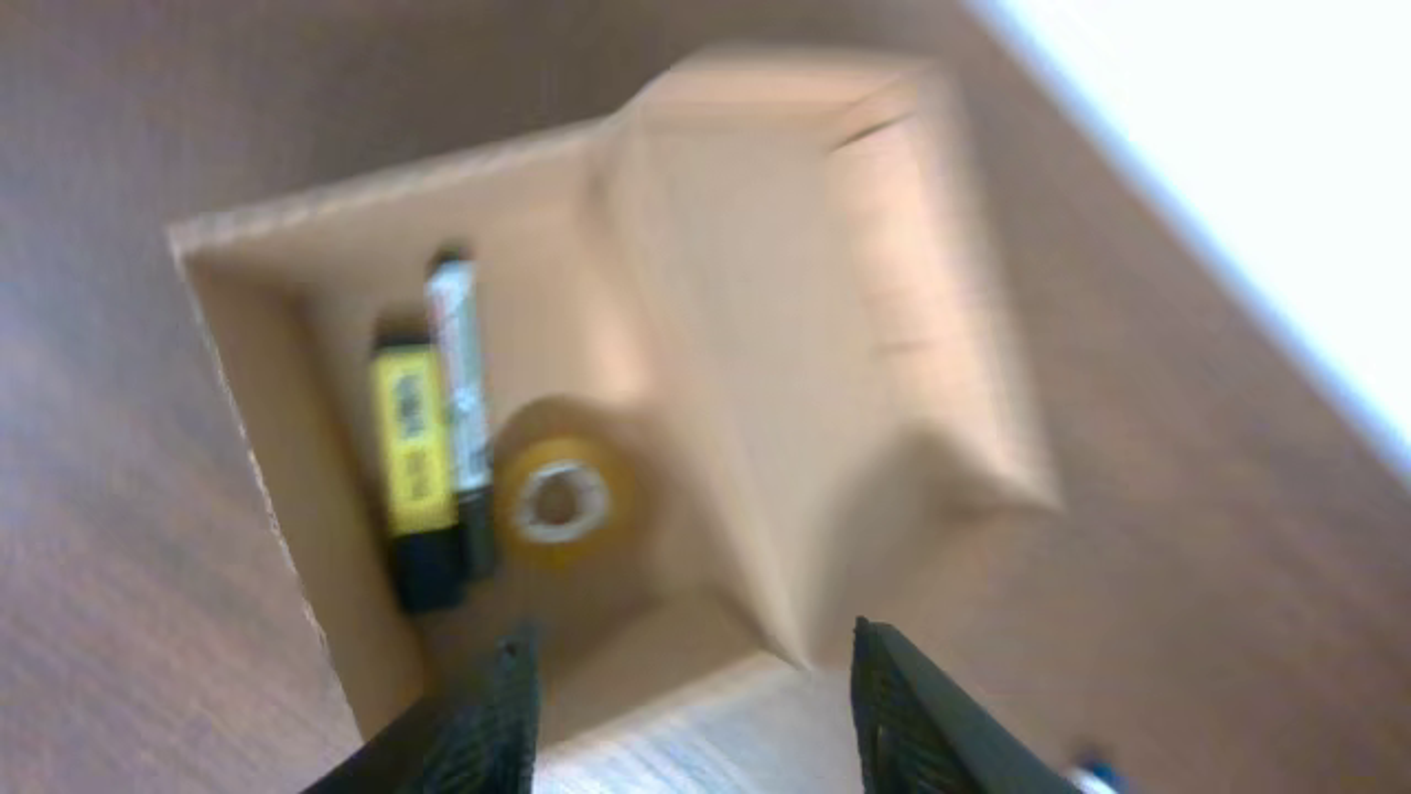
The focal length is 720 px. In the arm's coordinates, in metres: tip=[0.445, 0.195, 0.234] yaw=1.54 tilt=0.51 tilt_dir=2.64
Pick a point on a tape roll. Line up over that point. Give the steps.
Tape roll: at (565, 488)
Spot straight below the gripper: (575, 480)
Offset right in the image ≈ -0.004 m
Offset up in the image ≈ -0.003 m
Image right, in the arm's axes = (cos(yaw), sin(yaw)) = (cos(1.54), sin(1.54)) = (0.031, 1.000)
Image up, in the arm's axes = (-sin(yaw), cos(yaw)) = (-1.000, 0.031)
Move = offset right × image right + offset up × image up = -0.004 × (0.031, 1.000) + (-0.003) × (-1.000, 0.031) = (0.003, -0.004) m
Target = tip + move = (0.445, 0.195) + (0.003, -0.004) = (0.448, 0.191) m
Length of the move = √(0.003² + (-0.004)²) = 0.005 m
Already lined up (within 0.02 m)? 0.005 < 0.02, so yes
